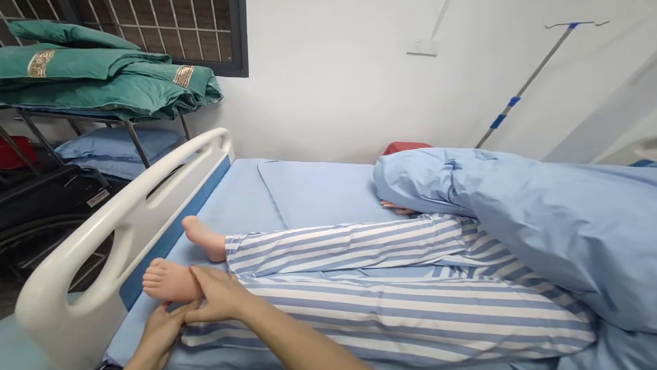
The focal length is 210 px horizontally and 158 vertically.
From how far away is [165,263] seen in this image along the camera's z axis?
377 mm

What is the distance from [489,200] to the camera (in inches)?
22.25

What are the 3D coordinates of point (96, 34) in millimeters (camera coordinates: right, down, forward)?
(-964, -829, 649)

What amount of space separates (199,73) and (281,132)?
62.6 cm

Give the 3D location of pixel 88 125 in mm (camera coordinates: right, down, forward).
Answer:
(-1748, -564, 1243)

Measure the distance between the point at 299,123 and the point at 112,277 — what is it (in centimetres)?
123.4

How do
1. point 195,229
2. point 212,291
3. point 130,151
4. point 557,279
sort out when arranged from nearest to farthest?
point 212,291 → point 195,229 → point 557,279 → point 130,151

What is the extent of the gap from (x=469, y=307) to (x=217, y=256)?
1.775 ft

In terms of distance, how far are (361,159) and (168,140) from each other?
52.01 inches

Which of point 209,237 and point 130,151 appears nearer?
point 209,237

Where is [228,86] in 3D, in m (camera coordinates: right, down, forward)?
(-0.613, -0.809, 1.138)

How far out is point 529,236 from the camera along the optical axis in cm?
52.0

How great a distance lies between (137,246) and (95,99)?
2.696 ft

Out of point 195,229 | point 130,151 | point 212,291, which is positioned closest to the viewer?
point 212,291

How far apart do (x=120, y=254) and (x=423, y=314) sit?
0.590 metres

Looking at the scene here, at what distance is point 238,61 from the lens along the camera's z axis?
3.415 feet

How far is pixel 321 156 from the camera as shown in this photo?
1.528 meters

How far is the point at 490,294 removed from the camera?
51.7 centimetres

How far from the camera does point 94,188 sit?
118.8 cm

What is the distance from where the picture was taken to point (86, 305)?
12.60 inches

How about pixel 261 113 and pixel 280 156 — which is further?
pixel 280 156

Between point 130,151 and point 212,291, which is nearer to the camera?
point 212,291

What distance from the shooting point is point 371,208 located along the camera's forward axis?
0.847 m
